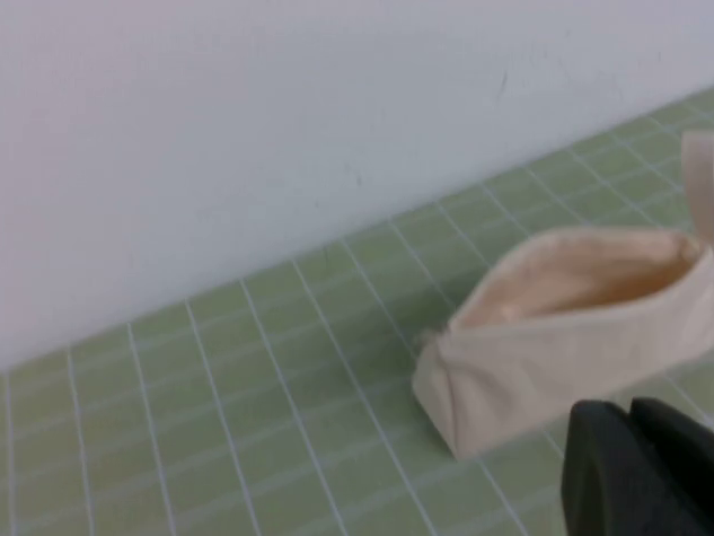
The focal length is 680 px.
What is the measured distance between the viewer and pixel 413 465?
1.392 ft

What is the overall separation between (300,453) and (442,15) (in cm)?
33.1

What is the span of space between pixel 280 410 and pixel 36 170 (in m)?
0.226

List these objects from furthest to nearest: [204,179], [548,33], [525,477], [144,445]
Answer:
[548,33] → [204,179] → [144,445] → [525,477]

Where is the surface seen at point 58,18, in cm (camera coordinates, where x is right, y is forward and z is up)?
(-17.5, 40.3, 14.6)

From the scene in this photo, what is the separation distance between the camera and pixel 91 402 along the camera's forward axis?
0.485m

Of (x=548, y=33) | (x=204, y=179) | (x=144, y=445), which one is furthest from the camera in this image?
(x=548, y=33)

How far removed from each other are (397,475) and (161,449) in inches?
6.20

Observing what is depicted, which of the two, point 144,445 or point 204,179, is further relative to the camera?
point 204,179

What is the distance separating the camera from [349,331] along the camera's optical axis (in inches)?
19.96

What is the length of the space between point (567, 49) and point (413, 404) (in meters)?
0.333

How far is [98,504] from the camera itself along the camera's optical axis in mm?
427

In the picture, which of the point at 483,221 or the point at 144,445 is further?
the point at 483,221

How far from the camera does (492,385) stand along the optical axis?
0.401 metres

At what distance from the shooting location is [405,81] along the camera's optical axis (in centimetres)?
53.2

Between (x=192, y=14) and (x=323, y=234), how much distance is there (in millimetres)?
216

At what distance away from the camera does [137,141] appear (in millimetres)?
469

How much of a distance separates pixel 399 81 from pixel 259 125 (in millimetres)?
115

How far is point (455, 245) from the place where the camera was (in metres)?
0.560

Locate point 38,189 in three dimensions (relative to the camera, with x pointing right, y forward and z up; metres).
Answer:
(-0.213, 0.460, 0.053)

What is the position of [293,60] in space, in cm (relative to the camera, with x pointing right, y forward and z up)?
(-4.4, 48.2, 14.6)

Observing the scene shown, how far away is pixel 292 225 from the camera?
57.0 centimetres
